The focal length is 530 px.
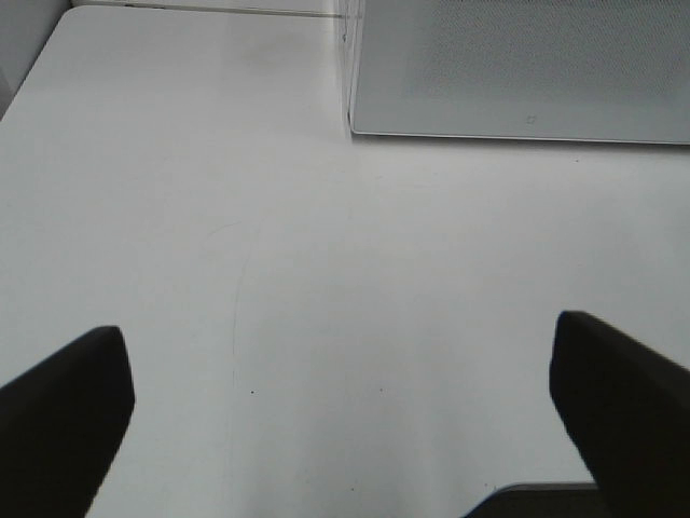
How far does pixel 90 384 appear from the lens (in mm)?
103

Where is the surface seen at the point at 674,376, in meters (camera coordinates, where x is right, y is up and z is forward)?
(0.055, -0.023, 0.090)

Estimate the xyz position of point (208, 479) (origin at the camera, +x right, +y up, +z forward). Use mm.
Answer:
(-84, -152, 335)

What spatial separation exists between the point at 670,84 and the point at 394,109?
0.840 feet

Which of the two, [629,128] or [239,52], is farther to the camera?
[239,52]

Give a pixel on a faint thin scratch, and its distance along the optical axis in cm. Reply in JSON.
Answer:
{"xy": [239, 285], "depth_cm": 43.1}

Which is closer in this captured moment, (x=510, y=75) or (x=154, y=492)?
(x=154, y=492)

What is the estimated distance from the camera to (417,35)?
1.497 feet

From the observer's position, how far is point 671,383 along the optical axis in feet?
0.286

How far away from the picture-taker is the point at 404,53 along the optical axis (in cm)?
46.9

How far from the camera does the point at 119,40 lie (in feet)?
2.135

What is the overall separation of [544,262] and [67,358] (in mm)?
427

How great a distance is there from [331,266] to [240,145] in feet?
0.579

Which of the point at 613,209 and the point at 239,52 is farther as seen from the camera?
the point at 239,52

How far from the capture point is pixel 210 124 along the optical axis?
55.9 centimetres

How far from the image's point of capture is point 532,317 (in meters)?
0.426

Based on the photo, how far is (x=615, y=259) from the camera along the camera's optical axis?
0.469 metres

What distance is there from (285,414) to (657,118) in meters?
0.454
